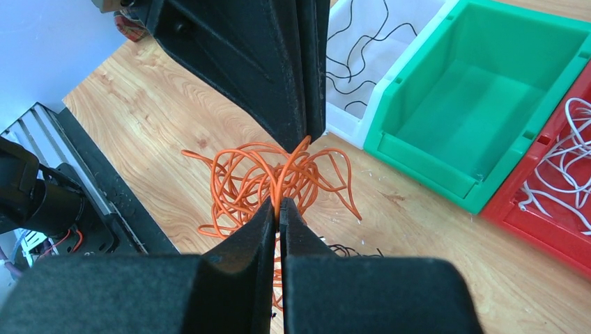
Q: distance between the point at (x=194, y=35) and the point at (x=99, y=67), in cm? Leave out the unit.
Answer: 57.5
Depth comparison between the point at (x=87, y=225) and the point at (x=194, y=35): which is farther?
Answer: point at (x=87, y=225)
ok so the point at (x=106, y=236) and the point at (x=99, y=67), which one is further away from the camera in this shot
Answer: point at (x=99, y=67)
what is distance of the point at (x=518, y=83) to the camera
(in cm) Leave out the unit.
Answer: 32.3
